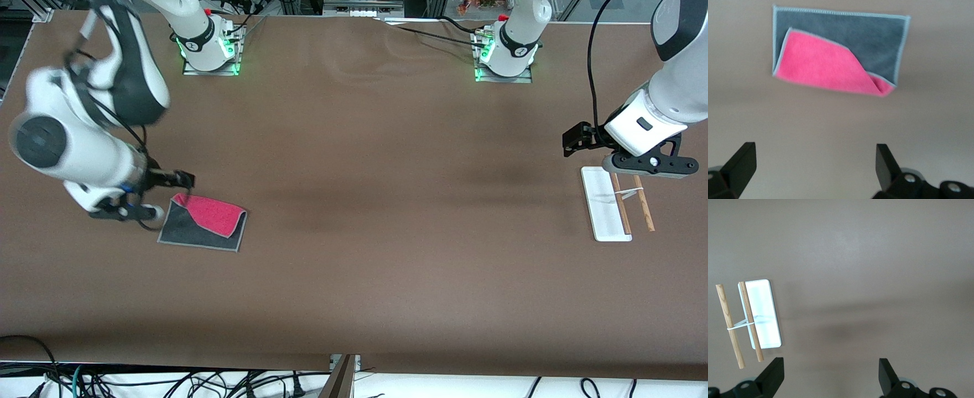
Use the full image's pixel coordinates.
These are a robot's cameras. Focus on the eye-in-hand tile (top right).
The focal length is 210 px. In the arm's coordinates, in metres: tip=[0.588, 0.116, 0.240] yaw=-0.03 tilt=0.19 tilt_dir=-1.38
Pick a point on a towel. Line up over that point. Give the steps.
Towel: pixel (840, 51)
Spot straight below the gripper: (819, 68)
Error right in the picture ≈ 0.040 m
Error up in the picture ≈ 0.032 m
Picture right, in the arm's axes = (cos(yaw), sin(yaw)) = (cos(-0.03), sin(-0.03)) = (1.000, -0.030)
Picture up, in the arm's axes = (-sin(yaw), cos(yaw)) = (0.030, 1.000)
Move = error right * picture right + error up * picture up = 0.040 * (1.000, -0.030) + 0.032 * (0.030, 1.000) = (0.041, 0.031) m
New position = tip + move = (0.588, 0.116) + (0.041, 0.031) = (0.629, 0.147) m
Distance to move = sqrt(0.041^2 + 0.031^2) = 0.051 m
Lined up before moving (within 0.02 m)? 0.051 >= 0.02, so no
